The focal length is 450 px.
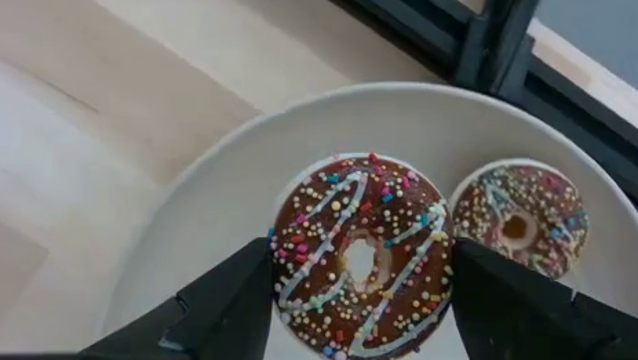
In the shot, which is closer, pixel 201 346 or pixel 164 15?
pixel 201 346

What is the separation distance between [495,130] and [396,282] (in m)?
0.082

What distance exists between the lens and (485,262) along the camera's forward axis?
0.092m

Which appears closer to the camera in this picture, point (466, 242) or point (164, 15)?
point (466, 242)

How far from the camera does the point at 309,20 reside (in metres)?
0.178

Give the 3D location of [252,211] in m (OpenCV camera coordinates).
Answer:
(-0.023, 0.011, 0.161)

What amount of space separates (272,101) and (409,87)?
0.183 feet

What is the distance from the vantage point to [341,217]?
0.096 metres

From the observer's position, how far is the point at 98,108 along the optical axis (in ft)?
0.560

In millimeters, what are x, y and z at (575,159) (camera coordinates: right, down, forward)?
(87, -7, 150)

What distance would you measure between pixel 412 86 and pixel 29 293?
15.6 cm

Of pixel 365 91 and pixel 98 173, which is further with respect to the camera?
pixel 98 173

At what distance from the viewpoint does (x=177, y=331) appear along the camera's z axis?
6.3 cm

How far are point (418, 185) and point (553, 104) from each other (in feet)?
0.324

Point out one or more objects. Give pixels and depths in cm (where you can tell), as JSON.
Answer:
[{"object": "smaller sprinkled donut", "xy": [521, 221], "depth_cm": 15.7}, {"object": "chocolate-iced sprinkled toy donut", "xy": [360, 275]}, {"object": "plain white plate", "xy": [234, 174], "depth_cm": 15.4}]

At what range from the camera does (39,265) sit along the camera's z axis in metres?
0.166

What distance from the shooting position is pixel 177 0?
0.574 feet

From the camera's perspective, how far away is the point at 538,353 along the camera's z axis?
2.87 inches
